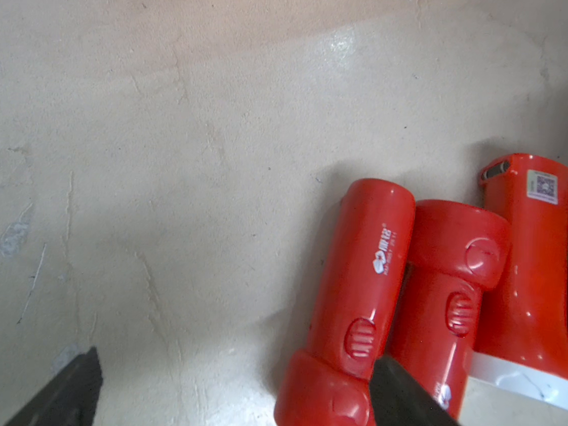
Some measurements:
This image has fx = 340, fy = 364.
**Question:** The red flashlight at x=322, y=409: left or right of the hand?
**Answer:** Right, judging by the image.

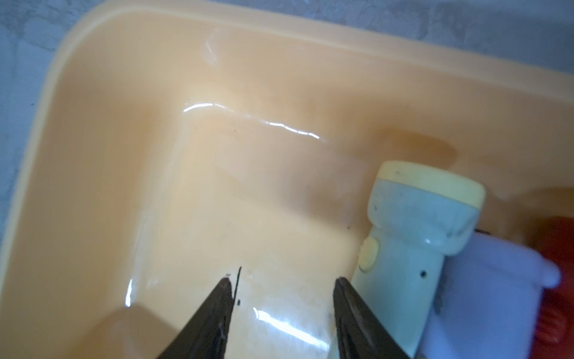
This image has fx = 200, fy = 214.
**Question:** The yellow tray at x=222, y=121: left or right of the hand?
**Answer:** Left, judging by the image.

